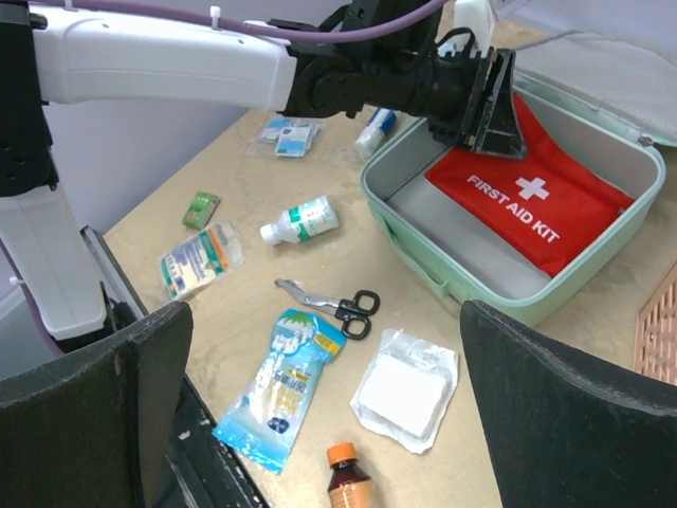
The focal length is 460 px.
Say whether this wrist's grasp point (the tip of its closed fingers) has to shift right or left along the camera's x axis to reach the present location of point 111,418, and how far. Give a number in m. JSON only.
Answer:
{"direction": "left", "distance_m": 0.043}

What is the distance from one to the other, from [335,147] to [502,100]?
0.290 metres

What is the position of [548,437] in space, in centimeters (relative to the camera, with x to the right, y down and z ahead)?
(4.1, 3.6, 9.0)

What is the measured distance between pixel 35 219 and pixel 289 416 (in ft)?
1.034

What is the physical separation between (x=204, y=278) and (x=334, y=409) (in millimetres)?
266

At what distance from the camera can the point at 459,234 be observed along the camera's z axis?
0.553 metres

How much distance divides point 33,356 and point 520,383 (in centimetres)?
76.8

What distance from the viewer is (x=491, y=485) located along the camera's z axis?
0.426 meters

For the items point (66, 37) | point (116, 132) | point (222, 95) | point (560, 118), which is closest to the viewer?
point (66, 37)

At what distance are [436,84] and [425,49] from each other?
0.036m

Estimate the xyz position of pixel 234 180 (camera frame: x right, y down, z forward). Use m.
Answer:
(-0.165, -0.116, 0.725)

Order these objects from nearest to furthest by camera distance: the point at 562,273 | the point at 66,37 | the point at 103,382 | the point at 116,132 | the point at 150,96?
the point at 103,382 < the point at 66,37 < the point at 150,96 < the point at 562,273 < the point at 116,132

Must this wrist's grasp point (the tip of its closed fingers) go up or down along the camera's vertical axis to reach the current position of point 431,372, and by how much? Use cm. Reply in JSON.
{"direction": "down", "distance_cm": 10.7}

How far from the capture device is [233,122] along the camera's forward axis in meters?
0.826

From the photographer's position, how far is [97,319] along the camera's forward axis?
0.476 meters

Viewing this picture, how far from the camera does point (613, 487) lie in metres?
0.070

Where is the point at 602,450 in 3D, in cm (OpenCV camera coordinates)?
(4.2, 3.1, 7.3)

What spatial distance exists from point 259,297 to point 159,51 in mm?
351

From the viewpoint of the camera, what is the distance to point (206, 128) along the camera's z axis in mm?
804

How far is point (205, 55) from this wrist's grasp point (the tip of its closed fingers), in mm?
258

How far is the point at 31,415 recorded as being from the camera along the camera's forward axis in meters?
0.068

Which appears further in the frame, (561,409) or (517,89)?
(517,89)

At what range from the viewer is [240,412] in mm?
526

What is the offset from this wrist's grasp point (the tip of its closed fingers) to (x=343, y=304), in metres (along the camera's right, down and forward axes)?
(0.010, 0.043, 0.408)

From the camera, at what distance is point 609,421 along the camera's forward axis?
0.232 feet

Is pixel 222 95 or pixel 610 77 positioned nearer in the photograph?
pixel 222 95
